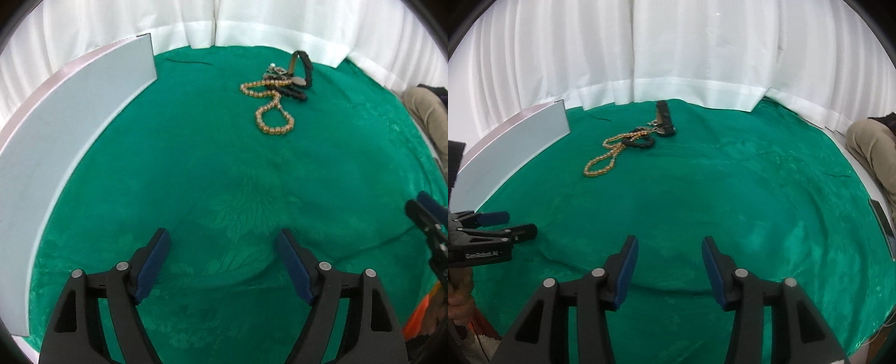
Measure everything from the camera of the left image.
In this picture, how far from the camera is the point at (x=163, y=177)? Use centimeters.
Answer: I'd estimate 14.1 cm.
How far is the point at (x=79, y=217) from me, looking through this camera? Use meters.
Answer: Close to 0.116 m.
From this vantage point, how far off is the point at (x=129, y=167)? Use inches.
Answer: Its depth is about 5.8 in.
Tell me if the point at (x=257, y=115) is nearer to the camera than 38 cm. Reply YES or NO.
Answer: YES
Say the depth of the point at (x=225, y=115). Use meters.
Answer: Maybe 0.190 m.
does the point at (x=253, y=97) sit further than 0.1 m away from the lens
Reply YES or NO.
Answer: YES
